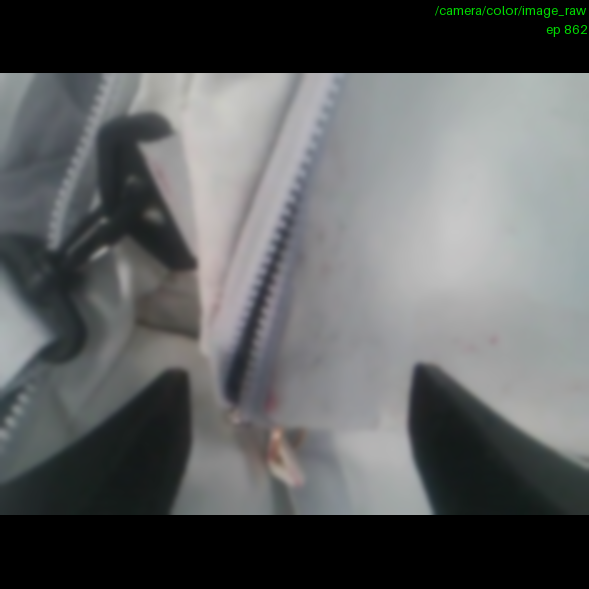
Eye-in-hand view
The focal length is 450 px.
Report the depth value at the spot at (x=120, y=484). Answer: Estimated at 0.073 meters.
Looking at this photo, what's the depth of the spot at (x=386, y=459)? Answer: Its depth is about 0.248 meters.
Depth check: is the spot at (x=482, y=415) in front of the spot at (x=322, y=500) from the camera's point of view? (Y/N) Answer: Y
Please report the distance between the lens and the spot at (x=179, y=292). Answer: The depth is 0.185 meters.
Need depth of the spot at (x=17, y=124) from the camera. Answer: Estimated at 0.165 meters.
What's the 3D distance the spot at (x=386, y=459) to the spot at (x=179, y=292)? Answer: Best guess: 0.149 meters.
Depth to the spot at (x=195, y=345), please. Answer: The spot at (x=195, y=345) sits about 0.190 meters away.
